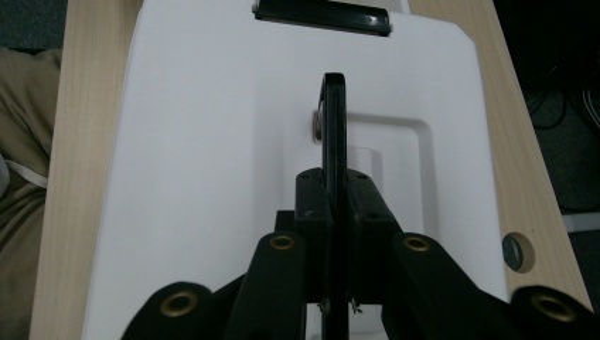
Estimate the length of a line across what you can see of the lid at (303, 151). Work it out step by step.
Real size ~ 17.5 cm
Opposite edges: (111, 172), (487, 131)
Apparent size = sqrt((487 - 111)**2 + (172 - 131)**2) = 378 px
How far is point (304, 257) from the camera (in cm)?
6.5
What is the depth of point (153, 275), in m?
0.100
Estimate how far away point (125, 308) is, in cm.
9.4
